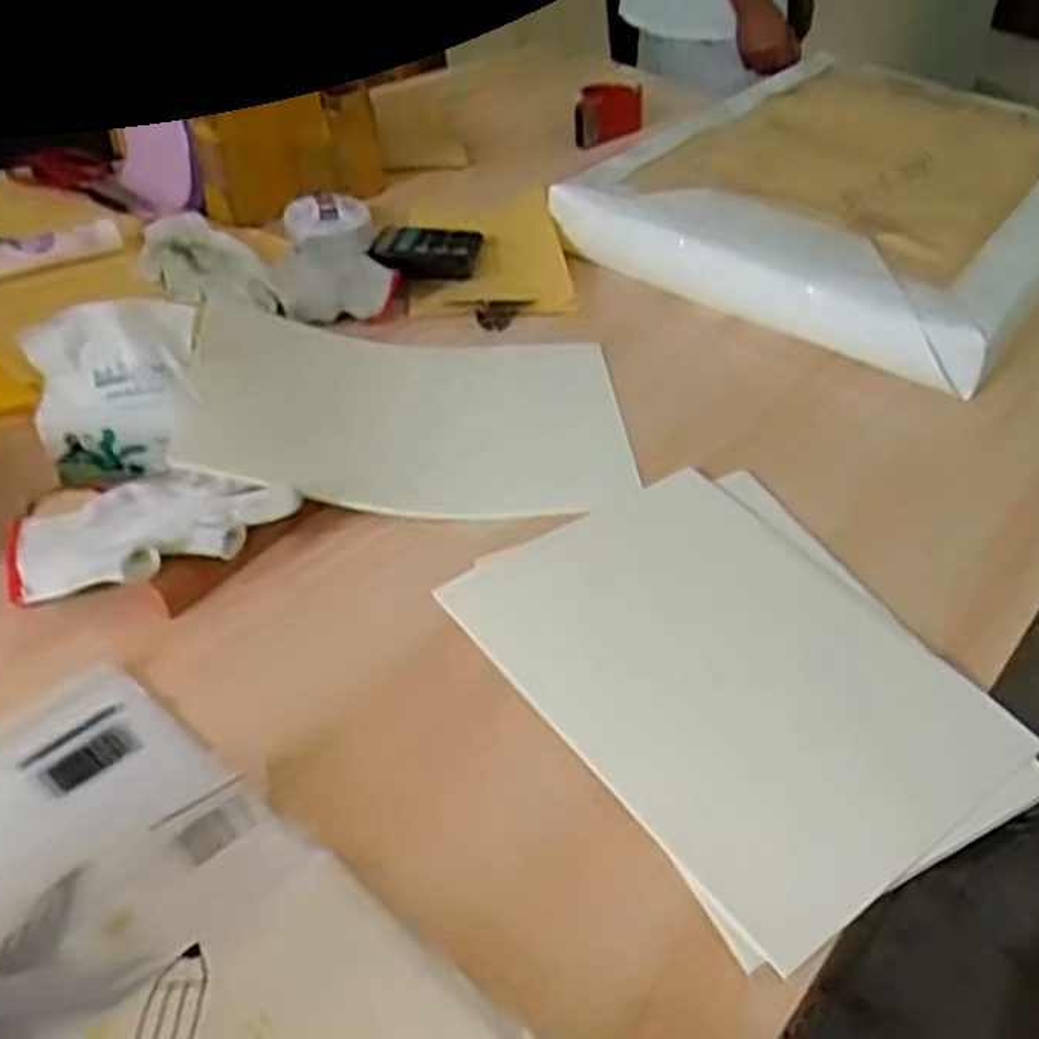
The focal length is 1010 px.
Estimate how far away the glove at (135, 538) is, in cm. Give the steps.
Opposite edges: (4, 564), (299, 493)
True span: about 22.1 cm
Span in the image = sqrt((299 - 4)^2 + (564 - 493)^2) = 303 px
Distance from the camera = focal length * true span / span in the image = 1010 * 22.1 / 303 = 73.7 cm
